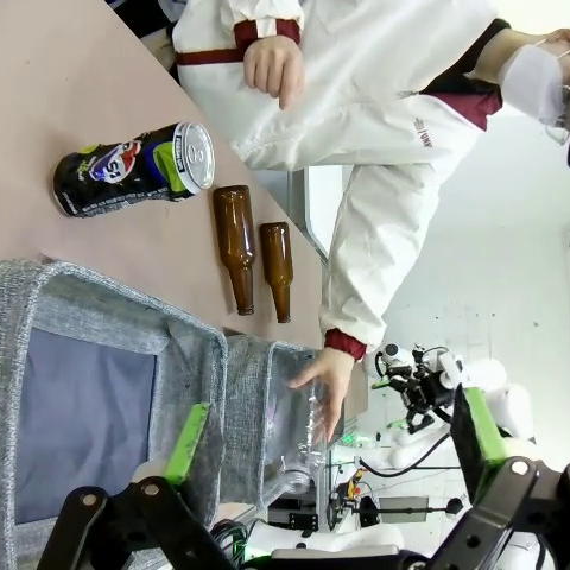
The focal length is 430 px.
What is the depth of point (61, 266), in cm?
23.6
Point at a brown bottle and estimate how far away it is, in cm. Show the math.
Position in the image: (232, 208)
Endpoints: (229, 186), (246, 313)
Size in pixels = √((246 − 229)² + (313 − 186)²) = 128 px
Actual size ≈ 19.0 cm
Depth = focal length × actual size / size in pixels = 430 × 19.0 / 128 = 63.8 cm
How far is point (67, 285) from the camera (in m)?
0.30
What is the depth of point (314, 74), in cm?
61.5
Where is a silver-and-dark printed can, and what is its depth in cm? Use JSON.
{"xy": [166, 163], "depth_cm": 29.9}
